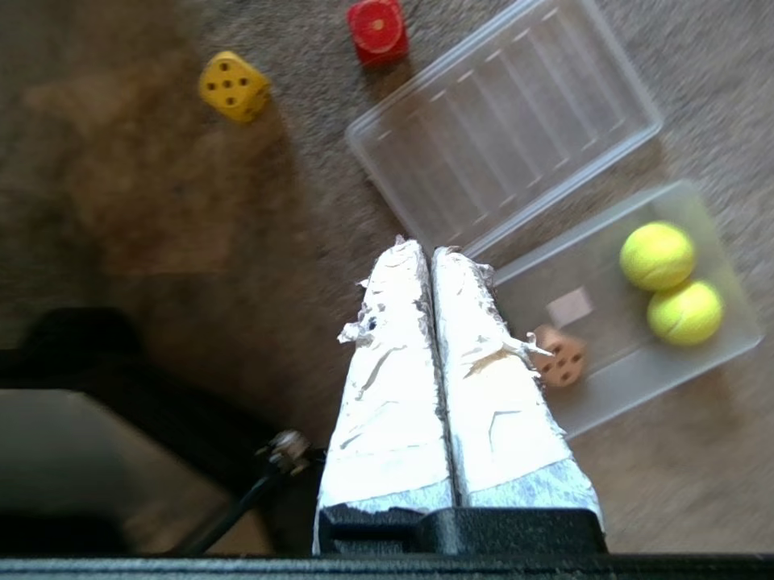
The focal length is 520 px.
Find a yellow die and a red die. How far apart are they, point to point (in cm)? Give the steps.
Yellow die: pixel (235, 85), depth ~ 48.6 cm
Red die: pixel (389, 39), depth ~ 47.3 cm
Difference in the image plane ~ 14.9 cm
Depth difference = 48.6 - 47.3 = 1.3 cm
Total distance = sqrt(difference in the image plane**2 + depth difference**2) = sqrt(14.9**2 + 1.3**2) = 15.0 cm
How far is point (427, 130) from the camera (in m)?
0.531
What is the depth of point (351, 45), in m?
0.521
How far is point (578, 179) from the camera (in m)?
0.533
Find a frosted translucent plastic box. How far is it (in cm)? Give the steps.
Pixel: (561, 283)
Opposite edges: (585, 222), (668, 388)
Span in the image = sqrt((668 - 585)**2 + (388 - 222)**2) = 186 px
Physical span ~ 18.5 cm
Distance from the camera = focal length * physical span / span in the image = 520 * 18.5 / 186 = 51.7 cm
